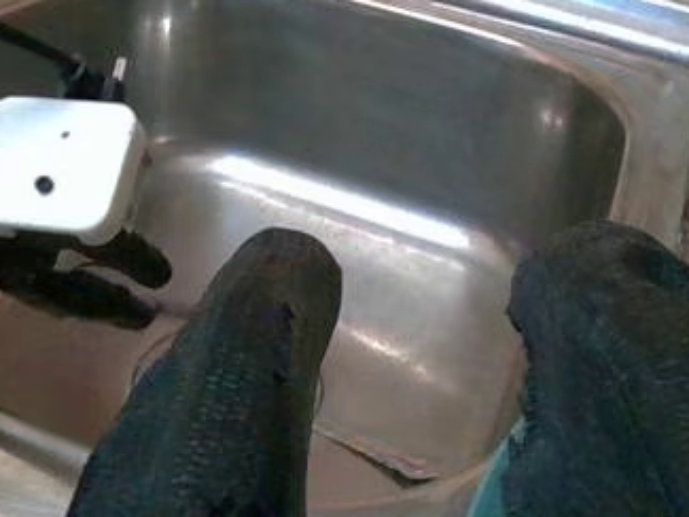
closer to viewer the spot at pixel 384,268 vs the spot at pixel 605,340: the spot at pixel 605,340
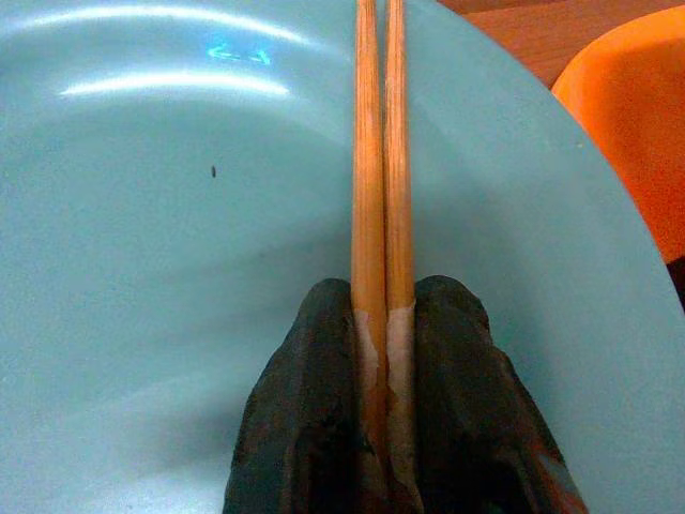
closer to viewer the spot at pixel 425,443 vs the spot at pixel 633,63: the spot at pixel 425,443
